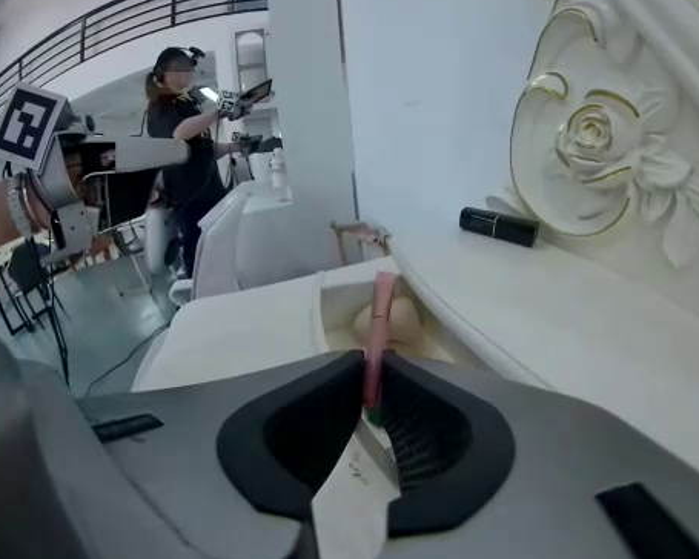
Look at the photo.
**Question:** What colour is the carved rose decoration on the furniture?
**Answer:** The carved rose is white with gold trim.

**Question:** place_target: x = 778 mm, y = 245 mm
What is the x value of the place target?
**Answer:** The x value of the place target is 778 mm.

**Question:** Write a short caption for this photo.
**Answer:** Robot gripper holding a slim item at a white vanity

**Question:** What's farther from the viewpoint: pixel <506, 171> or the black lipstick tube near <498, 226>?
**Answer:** pixel <506, 171>

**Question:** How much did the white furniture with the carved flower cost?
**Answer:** The photo can't show what the furniture cost, so I can't tell.

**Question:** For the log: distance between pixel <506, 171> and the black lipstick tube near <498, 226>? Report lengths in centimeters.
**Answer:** 10.3 centimetres

